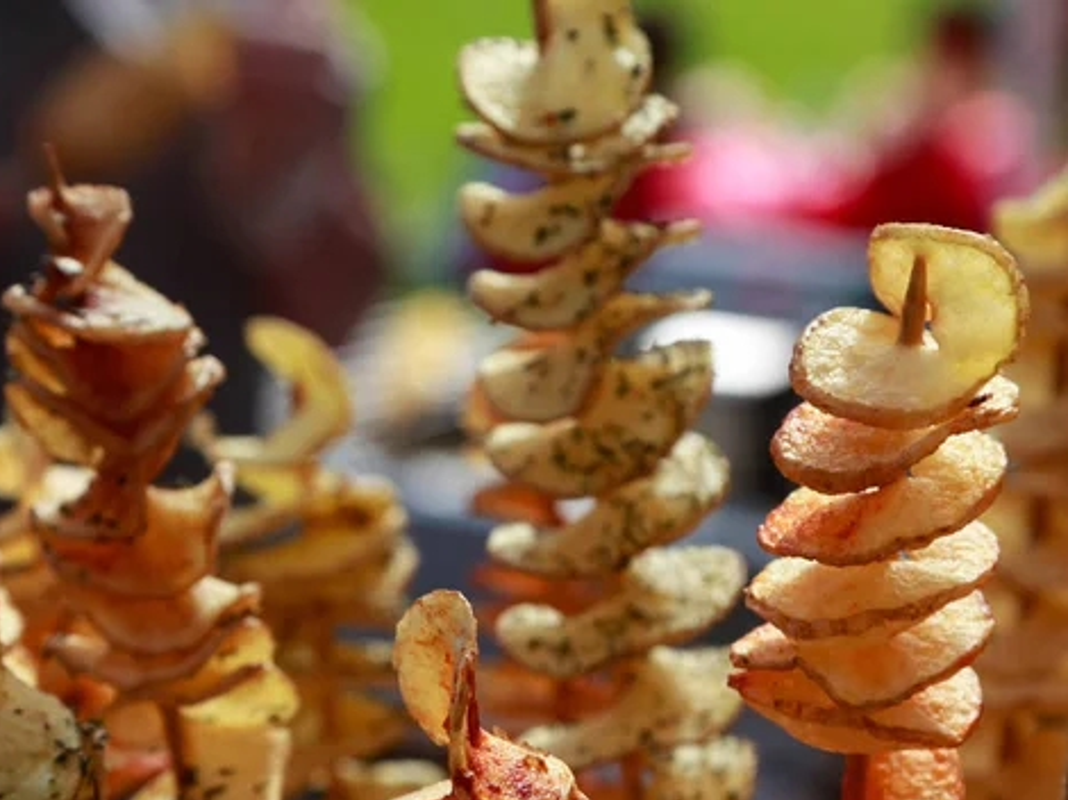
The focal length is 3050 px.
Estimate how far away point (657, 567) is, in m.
0.692
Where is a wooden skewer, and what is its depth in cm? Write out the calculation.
Position in the image: (914, 307)
Opposite edges: (910, 344), (921, 257)
Apparent span = sqrt((921 - 910)**2 + (344 - 257)**2) = 88 px
Actual span ~ 1.5 cm
Distance from the camera = focal length * actual span / apparent span = 3050 * 1.5 / 88 = 52.0 cm
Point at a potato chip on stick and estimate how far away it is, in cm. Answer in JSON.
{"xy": [176, 723], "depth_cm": 66.5}
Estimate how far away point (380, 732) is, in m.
0.775
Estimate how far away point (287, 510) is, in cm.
73.7
